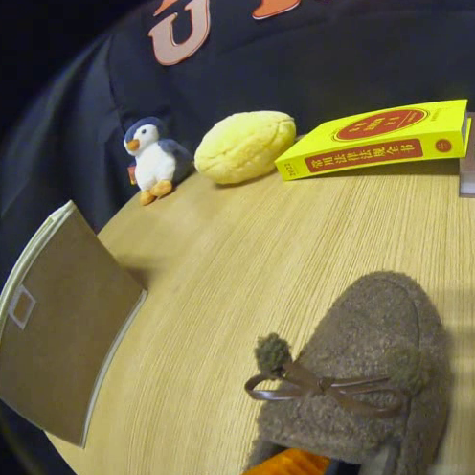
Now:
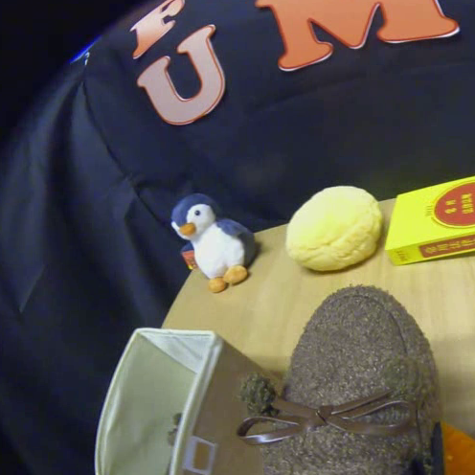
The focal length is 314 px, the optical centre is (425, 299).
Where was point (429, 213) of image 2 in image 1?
[334, 132]
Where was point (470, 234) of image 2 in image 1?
[356, 146]
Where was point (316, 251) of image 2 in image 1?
[213, 160]
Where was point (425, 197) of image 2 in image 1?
[343, 122]
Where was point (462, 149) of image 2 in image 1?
[408, 87]
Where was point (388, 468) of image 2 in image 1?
on the gripper
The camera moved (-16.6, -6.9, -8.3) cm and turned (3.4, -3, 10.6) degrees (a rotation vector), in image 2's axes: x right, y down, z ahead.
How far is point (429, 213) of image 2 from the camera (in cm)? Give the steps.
In image 1: (334, 132)
Lens distortion: too large to triangulate
Estimated depth ≈ 50.0 cm
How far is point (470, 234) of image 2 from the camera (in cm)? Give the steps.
In image 1: (356, 146)
Lens distortion: too large to triangulate
Estimated depth ≈ 43.9 cm
